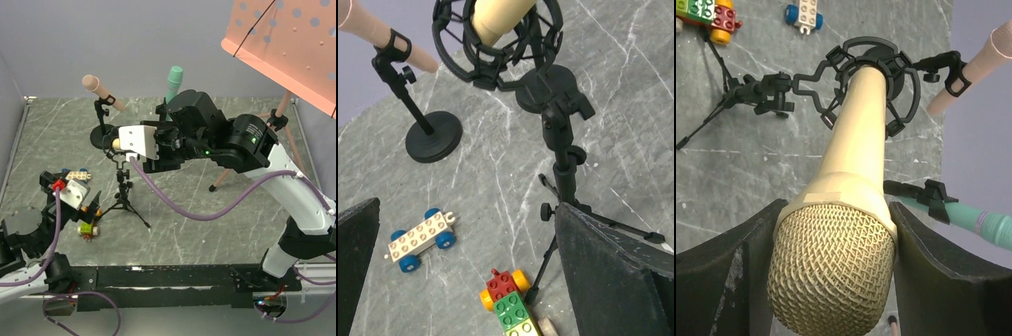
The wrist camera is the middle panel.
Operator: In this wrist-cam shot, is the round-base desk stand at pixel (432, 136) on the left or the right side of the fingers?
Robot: left
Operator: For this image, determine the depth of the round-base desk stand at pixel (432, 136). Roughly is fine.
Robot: 22 inches
